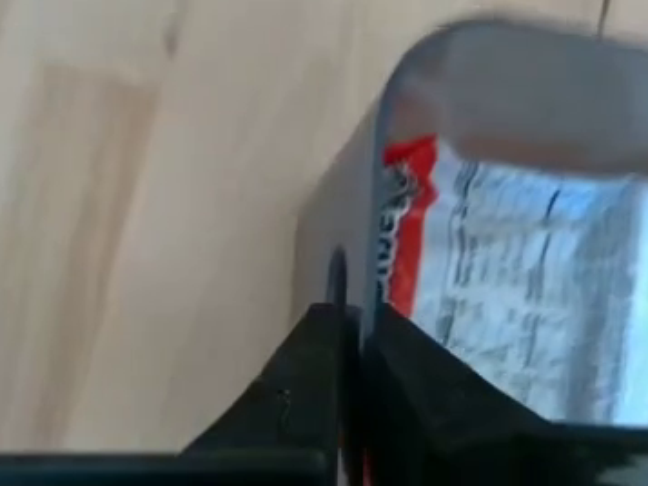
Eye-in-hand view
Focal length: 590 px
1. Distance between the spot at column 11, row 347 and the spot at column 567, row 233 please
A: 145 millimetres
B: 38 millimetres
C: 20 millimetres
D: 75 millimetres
A
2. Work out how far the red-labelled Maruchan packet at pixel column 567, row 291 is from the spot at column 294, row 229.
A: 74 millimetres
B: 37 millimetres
A
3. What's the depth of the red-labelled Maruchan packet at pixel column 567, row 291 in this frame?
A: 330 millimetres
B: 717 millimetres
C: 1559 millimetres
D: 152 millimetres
D
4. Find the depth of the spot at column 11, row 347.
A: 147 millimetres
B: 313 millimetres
A
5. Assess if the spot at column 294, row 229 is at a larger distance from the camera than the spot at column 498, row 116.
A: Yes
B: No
A
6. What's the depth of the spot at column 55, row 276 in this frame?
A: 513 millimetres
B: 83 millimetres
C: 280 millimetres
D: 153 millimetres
D
